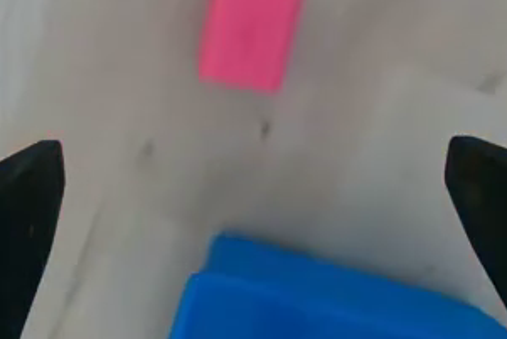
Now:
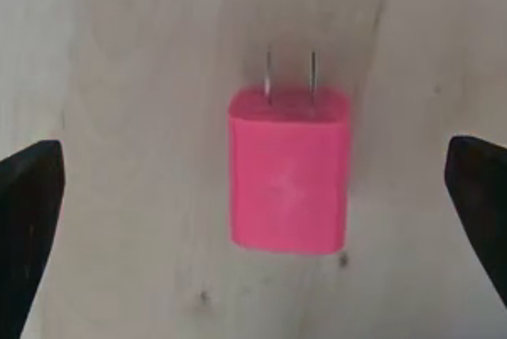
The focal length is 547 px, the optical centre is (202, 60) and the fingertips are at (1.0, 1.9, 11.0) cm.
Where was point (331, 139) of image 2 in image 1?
[288, 0]
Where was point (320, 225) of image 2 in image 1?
[267, 68]
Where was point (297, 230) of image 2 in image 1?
[249, 66]
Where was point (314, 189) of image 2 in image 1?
[268, 37]
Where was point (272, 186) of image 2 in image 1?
[238, 29]
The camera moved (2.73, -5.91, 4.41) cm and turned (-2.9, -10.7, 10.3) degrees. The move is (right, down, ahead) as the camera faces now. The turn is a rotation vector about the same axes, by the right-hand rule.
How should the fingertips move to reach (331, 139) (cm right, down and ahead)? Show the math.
Same point in image 1: (288, 0)
Lens distortion: small
Corrected for the turn = (288, 0) rotated by (2.9, 10.7, -10.3) degrees = (382, -56)
Shift in y = -56 - 139 = -195 px
Pixels from centre = -56 - 60 = -116 px
Depth = (focal length * move down - pixels from centre * move ahead) / shift = (547 * (-5.91) - (-116) * 4.41) / (-195) = (-3232.77 - (-511.56)) / (-195) = -2721.21 / (-195) = 14.0 cm
Right of the camera = (x - centre x) * depth / focal length = (331 - 202) * 14.0 / 547 = 3.3 cm
Down from the camera = (y - centre y) * depth / focal length = (139 - 60) * 14.0 / 547 = 2.0 cm
Offset = (right, down, depth) - fingertips = (3.3, 2.0, 14.0) - (1.0, 1.9, 11.0) = (2.3, 0.1, 3.0) cm
Would the fingertips close on that exact spot? no
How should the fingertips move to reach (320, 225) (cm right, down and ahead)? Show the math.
Same point in image 1: (267, 68)
Lens distortion: small
Corrected for the turn = (267, 68) rotated by (2.9, 10.7, -10.3) degrees = (372, 18)
Shift in y = 18 - 225 = -207 px
Pixels from centre = 18 - 60 = -42 px
Depth = (focal length * move down - pixels from centre * move ahead) / shift = (547 * (-5.91) - (-42) * 4.41) / (-207) = (-3232.77 - (-185.22)) / (-207) = -3047.55 / (-207) = 14.7 cm
Right of the camera = (x - centre x) * depth / focal length = (320 - 202) * 14.7 / 547 = 3.2 cm
Down from the camera = (y - centre y) * depth / focal length = (225 - 60) * 14.7 / 547 = 4.4 cm
Offset = (right, down, depth) - fingertips = (3.2, 4.4, 14.7) - (1.0, 1.9, 11.0) = (2.2, 2.5, 3.7) cm
Would the fingertips close on that exact spot? no
